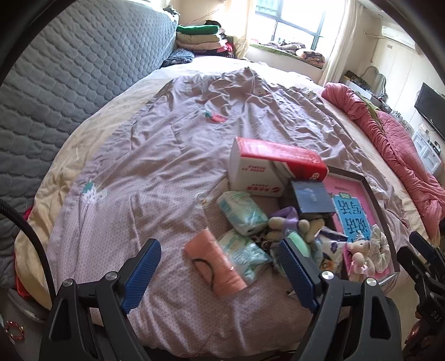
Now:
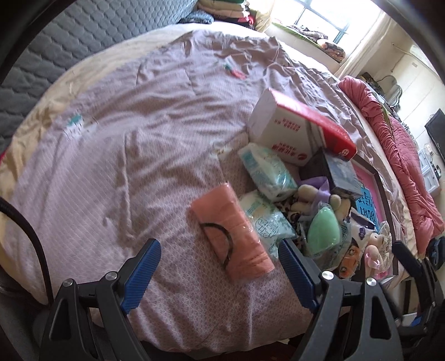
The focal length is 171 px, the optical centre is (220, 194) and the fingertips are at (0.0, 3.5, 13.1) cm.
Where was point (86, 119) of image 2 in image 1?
[97, 185]
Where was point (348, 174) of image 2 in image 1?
[319, 196]
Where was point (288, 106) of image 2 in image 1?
[252, 152]
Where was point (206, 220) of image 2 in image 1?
[195, 257]
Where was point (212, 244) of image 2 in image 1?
[202, 273]
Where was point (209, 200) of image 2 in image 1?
[195, 242]
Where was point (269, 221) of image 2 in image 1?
[243, 252]
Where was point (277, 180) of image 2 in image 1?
[247, 219]
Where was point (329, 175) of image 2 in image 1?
[297, 203]
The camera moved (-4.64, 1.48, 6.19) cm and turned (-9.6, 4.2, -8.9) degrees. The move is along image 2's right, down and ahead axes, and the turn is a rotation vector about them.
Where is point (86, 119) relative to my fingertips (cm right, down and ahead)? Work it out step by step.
Match in image 1: (97, 185)
Lens distortion: too large to triangulate
Depth by eye ≈ 17.5 cm
Right of the camera ≈ -19.7 cm
Down from the camera ≈ -11.0 cm
Offset = (right, down, depth) − fingertips = (-19.7, -11.0, 17.5) − (0.0, 3.5, 13.1) = (-19.7, -14.5, 4.4) cm
Between the fingers? no
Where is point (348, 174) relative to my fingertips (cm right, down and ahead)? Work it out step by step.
Match in image 1: (319, 196)
Lens distortion: too large to triangulate
Depth by eye ≈ 20.7 cm
Right of the camera ≈ 19.5 cm
Down from the camera ≈ -3.0 cm
Offset = (right, down, depth) − fingertips = (19.5, -3.0, 20.7) − (0.0, 3.5, 13.1) = (19.5, -6.5, 7.6) cm
Between the fingers? no
